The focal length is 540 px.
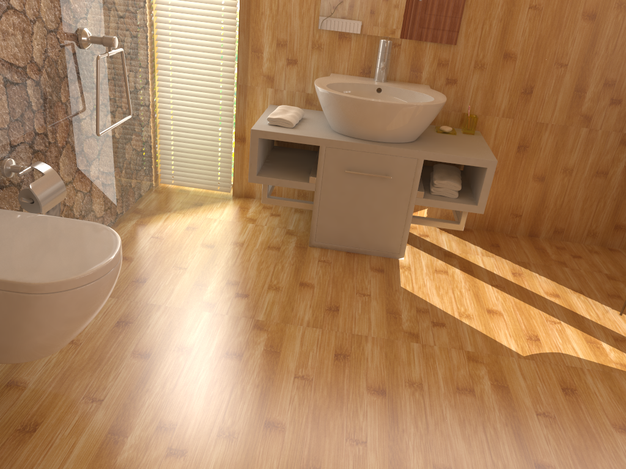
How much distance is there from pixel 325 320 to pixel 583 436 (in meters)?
0.99

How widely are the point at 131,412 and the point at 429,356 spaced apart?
1080 millimetres

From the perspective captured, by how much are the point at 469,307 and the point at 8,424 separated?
1796 millimetres

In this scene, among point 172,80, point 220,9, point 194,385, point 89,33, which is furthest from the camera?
point 172,80

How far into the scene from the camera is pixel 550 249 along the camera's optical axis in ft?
9.86

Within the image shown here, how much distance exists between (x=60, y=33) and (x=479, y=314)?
2010 mm

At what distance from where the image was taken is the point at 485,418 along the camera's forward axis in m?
1.80

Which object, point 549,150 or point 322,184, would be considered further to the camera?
point 549,150

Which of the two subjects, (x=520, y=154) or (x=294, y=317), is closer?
(x=294, y=317)

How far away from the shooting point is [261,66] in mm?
2870

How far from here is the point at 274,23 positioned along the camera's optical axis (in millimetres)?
2766

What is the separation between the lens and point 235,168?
3.14 m

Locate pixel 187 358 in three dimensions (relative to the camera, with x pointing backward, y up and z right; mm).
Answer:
(-1919, -438, -443)

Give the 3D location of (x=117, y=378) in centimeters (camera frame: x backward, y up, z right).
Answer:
(-179, -48, -65)

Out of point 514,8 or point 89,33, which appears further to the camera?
point 514,8

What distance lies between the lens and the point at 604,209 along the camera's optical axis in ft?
9.88

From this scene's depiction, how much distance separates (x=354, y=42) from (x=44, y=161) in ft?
5.22

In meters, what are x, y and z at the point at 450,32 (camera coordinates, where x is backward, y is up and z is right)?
(-2.69, 1.00, 0.68)

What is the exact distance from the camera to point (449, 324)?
7.42ft

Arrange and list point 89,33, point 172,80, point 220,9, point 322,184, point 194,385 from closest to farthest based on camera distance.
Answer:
point 194,385, point 89,33, point 322,184, point 220,9, point 172,80

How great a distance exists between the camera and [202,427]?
1648 millimetres

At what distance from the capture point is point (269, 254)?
2635mm

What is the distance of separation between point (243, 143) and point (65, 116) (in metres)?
1.12
